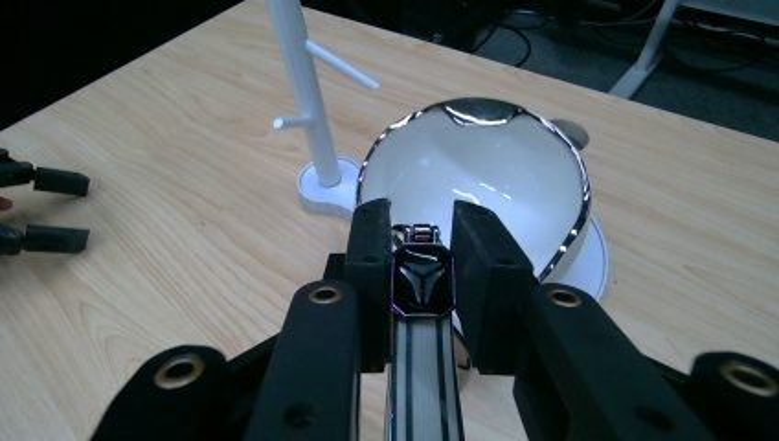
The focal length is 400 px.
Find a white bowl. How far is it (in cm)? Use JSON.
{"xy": [474, 151], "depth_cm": 27.9}
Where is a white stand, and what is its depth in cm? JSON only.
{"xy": [327, 175], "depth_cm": 34.0}
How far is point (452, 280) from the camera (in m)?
0.096
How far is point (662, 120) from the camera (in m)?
0.380
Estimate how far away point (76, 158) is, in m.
0.432
